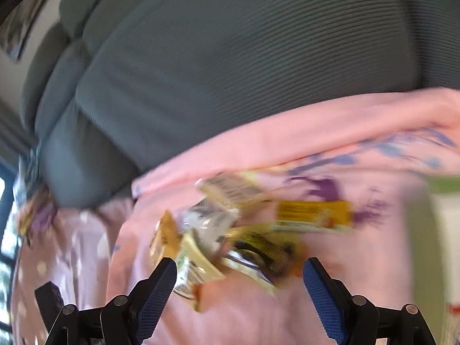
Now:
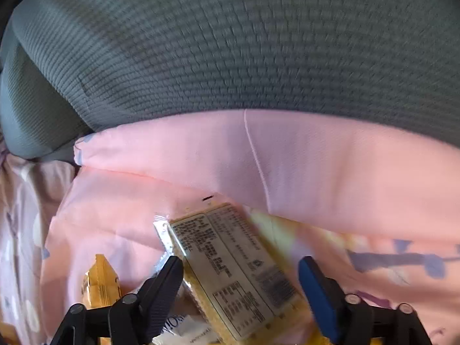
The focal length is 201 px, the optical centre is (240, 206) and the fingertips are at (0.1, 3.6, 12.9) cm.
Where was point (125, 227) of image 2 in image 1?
[177, 207]
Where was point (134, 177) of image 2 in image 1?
[180, 184]
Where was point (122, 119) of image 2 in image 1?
[169, 155]
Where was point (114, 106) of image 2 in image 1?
[164, 149]
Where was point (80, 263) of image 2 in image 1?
[146, 241]
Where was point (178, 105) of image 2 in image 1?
[205, 137]
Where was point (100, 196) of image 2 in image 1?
[159, 199]
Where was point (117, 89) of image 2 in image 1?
[167, 138]
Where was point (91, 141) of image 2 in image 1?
[146, 176]
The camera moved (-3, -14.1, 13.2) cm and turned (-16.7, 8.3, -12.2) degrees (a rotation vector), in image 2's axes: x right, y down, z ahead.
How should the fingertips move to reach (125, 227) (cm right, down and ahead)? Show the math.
Same point in image 1: (177, 207)
Lens distortion: large, but it has little effect on this depth
With the camera's turn undone = (177, 207) rotated by (16.7, -8.3, 12.2) degrees = (147, 127)
Disparity in y = 127 - 227 = -100 px
Pixels from centre = 127 - 206 = -79 px
Depth = (focal length * move down - pixels from centre * move ahead) / disparity = (201 * (-14.1) - (-79) * 13.2) / (-100) = (-2834.1 - (-1042.8)) / (-100) = -1791.3 / (-100) = 17.9 cm
Right of the camera: about -11.7 cm
Down from the camera: about 2.1 cm
From the fingertips = (right, down, depth) - fingertips = (-11.7, 2.1, 17.9) - (0.1, 3.6, 12.9) = (-11.8, -1.5, 5.0) cm
Would closing now pinch that exact spot? no
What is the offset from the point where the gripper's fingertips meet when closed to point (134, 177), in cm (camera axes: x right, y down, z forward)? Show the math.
Same point in image 1: (180, 184)
Lens distortion: large, but it has little effect on this depth
With the camera's turn undone = (180, 184) rotated by (16.7, -8.3, 12.2) degrees = (153, 100)
Disparity in y = 100 - 177 = -77 px
Pixels from centre = 100 - 206 = -106 px
Depth = (focal length * move down - pixels from centre * move ahead) / disparity = (201 * (-14.1) - (-106) * 13.2) / (-77) = (-2834.1 - (-1399.2)) / (-77) = -1434.9 / (-77) = 18.6 cm
Right of the camera: about -11.1 cm
Down from the camera: about -3.0 cm
From the fingertips = (right, down, depth) - fingertips = (-11.1, -3.0, 18.6) - (0.1, 3.6, 12.9) = (-11.2, -6.6, 5.7) cm
Would closing now pinch that exact spot? no
